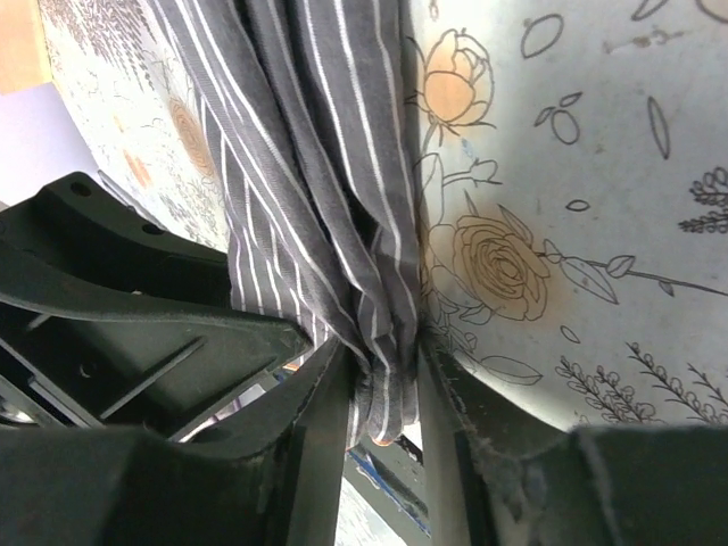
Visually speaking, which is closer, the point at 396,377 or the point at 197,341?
the point at 396,377

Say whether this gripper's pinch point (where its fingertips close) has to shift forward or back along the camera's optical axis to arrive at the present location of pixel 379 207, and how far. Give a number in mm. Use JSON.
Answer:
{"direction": "back", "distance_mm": 36}

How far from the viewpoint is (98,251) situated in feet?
0.67

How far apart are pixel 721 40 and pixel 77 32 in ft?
1.24

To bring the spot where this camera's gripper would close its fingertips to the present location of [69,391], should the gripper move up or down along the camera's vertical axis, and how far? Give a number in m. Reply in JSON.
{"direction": "down", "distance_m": 0.021}

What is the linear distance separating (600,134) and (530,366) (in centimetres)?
6.1

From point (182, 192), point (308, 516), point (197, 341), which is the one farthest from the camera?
point (182, 192)

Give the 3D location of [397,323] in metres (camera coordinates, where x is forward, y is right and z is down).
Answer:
(0.136, 0.009, 0.014)

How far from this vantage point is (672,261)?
7.2cm

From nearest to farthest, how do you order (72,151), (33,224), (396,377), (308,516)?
(308,516) < (396,377) < (33,224) < (72,151)

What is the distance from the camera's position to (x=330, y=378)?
0.371ft

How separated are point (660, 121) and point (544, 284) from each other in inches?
1.59

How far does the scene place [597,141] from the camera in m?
0.07

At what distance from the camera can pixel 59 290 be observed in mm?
165

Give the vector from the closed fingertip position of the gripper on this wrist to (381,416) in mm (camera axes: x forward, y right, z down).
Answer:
(3, 0, 24)

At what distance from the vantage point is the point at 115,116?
0.37 meters

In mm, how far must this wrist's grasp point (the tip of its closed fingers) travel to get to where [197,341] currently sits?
66

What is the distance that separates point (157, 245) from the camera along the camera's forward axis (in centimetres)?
20.0

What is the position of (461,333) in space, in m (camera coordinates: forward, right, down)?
(0.133, 0.026, 0.017)

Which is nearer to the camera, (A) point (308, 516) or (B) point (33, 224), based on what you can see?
(A) point (308, 516)

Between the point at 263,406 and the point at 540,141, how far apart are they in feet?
0.22

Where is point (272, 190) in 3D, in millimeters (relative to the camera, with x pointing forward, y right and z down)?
(119, -22, -20)

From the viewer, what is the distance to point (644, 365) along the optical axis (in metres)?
0.09

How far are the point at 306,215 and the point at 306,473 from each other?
6.1 cm

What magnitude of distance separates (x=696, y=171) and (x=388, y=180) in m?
0.06

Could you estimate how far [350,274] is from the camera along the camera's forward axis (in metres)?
0.12

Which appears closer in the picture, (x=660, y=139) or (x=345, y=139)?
(x=660, y=139)
